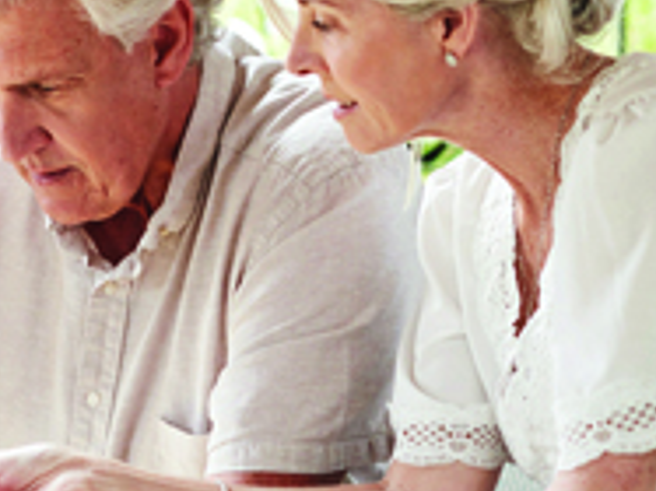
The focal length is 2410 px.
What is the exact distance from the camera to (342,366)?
1.56 meters

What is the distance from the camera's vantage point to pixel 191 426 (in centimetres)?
166

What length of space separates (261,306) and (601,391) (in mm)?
313

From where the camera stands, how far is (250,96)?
169cm

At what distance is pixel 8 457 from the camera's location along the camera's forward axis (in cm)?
146

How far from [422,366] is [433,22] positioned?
0.73 ft

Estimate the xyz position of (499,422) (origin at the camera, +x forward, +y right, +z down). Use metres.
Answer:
(1.48, 0.11, 0.11)

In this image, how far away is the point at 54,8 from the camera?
1576 millimetres

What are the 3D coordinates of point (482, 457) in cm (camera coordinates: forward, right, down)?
(149, 10, 13)

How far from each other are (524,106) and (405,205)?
18cm

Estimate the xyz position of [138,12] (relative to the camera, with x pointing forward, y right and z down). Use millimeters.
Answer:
(1595, -124, -154)

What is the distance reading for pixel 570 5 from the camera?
1471mm

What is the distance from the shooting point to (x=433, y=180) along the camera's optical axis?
158 cm

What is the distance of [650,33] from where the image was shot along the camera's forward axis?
19.2ft

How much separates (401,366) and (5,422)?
1.18 ft

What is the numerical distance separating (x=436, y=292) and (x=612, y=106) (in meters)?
0.20

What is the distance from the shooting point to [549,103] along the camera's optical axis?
1463 millimetres

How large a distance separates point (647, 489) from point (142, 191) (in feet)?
1.64
